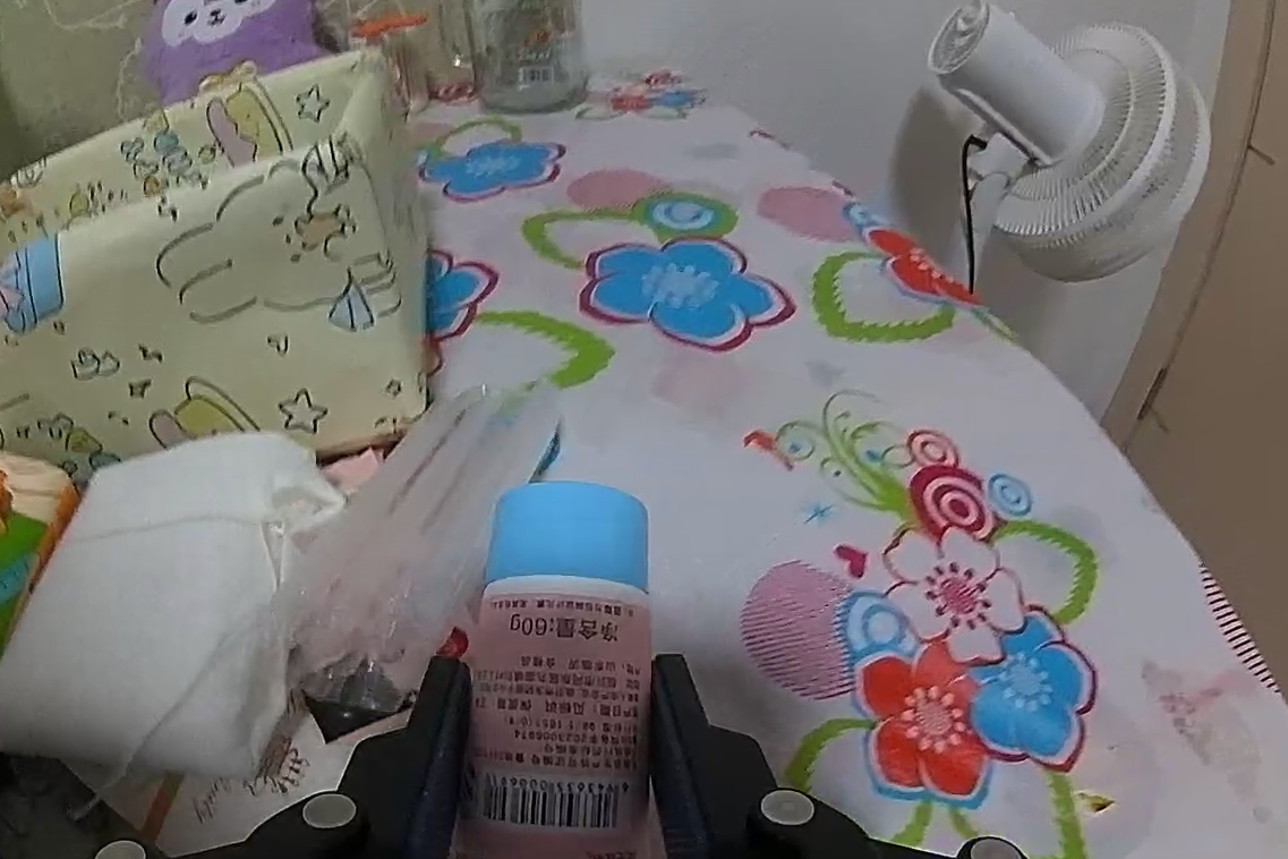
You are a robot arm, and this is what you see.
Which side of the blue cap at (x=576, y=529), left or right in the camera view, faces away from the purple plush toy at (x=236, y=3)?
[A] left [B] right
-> [B]
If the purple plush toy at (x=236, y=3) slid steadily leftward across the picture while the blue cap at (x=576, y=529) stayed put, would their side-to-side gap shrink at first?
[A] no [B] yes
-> [A]
